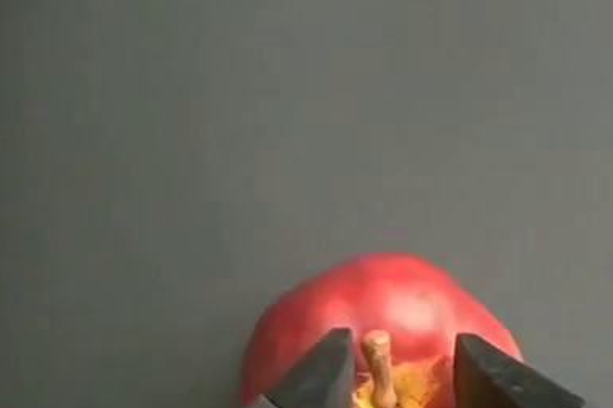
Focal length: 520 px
Before approaching the stem @ (x=376, y=346), the arm must first move 0.7 cm to the left and 0.4 cm up.
In the end effector frame, the vertical misalignment between the approach axis and the red apple @ (x=386, y=296) is 0.8 cm up.
Measured sideways from the fingers, the position of the red apple @ (x=386, y=296) is 0.5 cm to the left.
To be level with the red apple @ (x=386, y=296), the gripper must still advance 0.9 cm.
